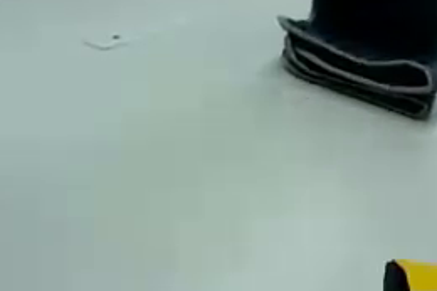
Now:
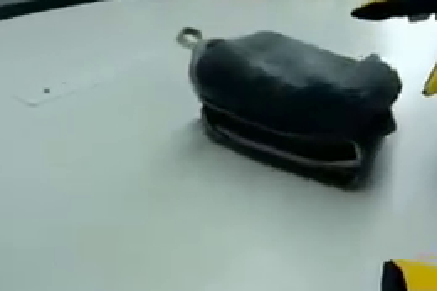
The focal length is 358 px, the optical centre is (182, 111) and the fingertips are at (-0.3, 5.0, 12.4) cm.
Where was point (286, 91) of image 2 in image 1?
[358, 21]
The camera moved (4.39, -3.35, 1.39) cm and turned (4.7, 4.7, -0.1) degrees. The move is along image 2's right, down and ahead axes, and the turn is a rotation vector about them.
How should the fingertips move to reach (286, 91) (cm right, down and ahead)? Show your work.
Match in image 1: (358, 21)
Lens distortion: too large to triangulate
Depth ≈ 25.1 cm
Right of the camera ≈ 7.6 cm
Down from the camera ≈ -1.5 cm
Offset = (right, down, depth) − fingertips = (7.6, -1.5, 25.1) − (-0.3, 5.0, 12.4) = (7.9, -6.5, 12.7) cm
Would the fingertips close on that exact spot? no
